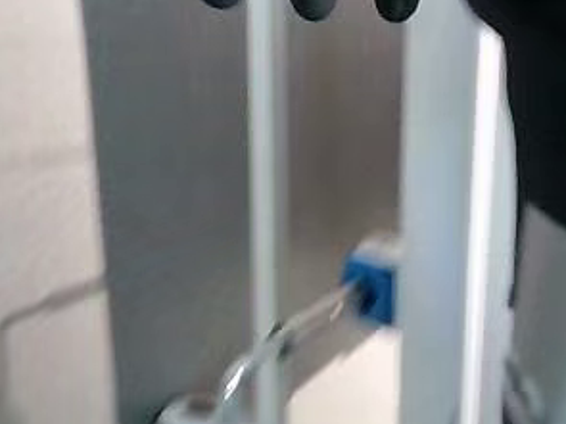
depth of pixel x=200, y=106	0.801 meters
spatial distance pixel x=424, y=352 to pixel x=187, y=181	0.506 meters
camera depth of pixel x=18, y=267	0.677 meters
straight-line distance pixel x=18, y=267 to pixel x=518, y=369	0.668 meters
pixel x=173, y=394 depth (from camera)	0.850 meters
